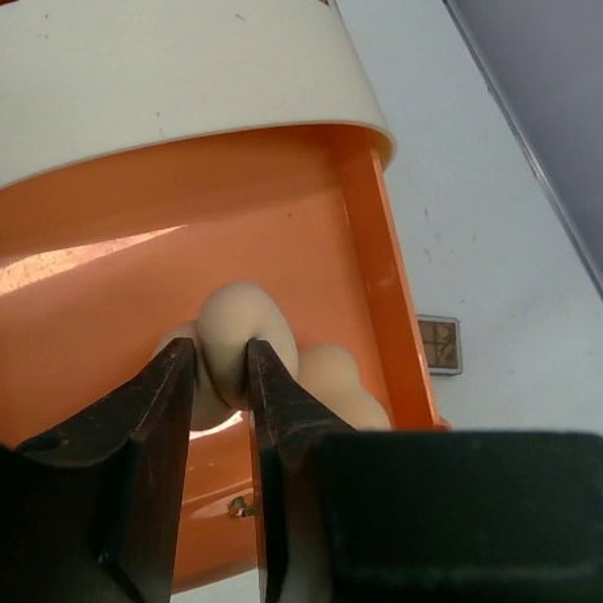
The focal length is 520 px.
- State the lateral offset of the pulled-out orange drawer at (92, 302) with respect to the gripper tips.
1) 53 millimetres right
2) 53 millimetres left
- 2) 53 millimetres left
- what's the side-to-side gap from the fingers to the tan sponge at (238, 317)
Use millimetres.
- 5 millimetres right.
- After a 20 millimetres push forward along its pointing axis, is the end effector still shy of the pulled-out orange drawer at (92, 302)?
1) No
2) Yes
- 2) Yes
